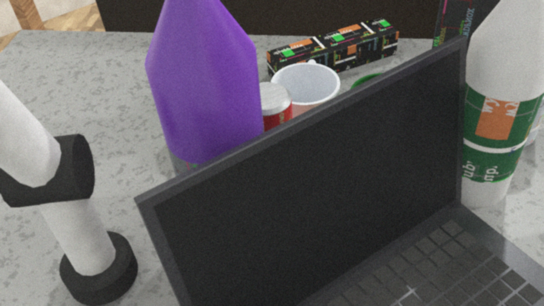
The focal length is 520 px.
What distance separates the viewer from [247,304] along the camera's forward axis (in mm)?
443

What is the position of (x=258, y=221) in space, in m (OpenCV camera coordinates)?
(-0.010, 0.055, 0.411)

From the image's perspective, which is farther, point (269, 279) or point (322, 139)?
point (269, 279)

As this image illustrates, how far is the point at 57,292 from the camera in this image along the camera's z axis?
53.1cm

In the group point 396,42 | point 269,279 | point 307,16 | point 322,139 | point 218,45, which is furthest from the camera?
point 307,16

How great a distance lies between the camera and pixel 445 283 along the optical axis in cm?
49.5

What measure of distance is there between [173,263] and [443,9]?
460mm

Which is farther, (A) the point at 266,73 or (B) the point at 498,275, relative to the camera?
(A) the point at 266,73

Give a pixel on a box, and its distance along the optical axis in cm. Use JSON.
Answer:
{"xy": [339, 48], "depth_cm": 74.1}

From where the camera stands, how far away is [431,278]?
501mm

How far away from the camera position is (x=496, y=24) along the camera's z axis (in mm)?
446

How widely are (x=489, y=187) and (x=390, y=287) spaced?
159mm

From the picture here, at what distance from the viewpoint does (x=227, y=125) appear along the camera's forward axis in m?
0.41

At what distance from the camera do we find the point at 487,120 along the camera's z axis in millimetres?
492

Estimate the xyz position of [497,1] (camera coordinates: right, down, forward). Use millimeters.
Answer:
(266, -179, 609)

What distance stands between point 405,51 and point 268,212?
1.579 ft

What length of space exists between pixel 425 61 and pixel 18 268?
466 mm

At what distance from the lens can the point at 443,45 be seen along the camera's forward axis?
17.73 inches
